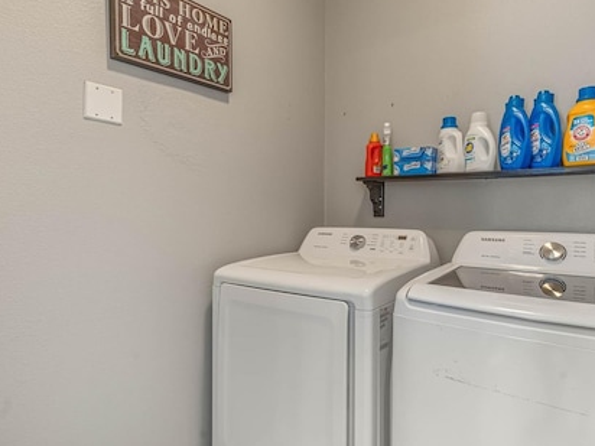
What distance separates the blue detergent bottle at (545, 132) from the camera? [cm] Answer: 146.6 cm
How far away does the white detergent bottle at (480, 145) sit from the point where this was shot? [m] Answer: 1.584 m
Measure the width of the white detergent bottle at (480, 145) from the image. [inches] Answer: 4.3 in
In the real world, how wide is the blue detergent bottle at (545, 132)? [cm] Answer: 9.8 cm
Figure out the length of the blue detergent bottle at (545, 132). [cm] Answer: 24.6 cm
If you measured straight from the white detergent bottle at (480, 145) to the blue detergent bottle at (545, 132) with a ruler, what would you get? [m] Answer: 0.204 m
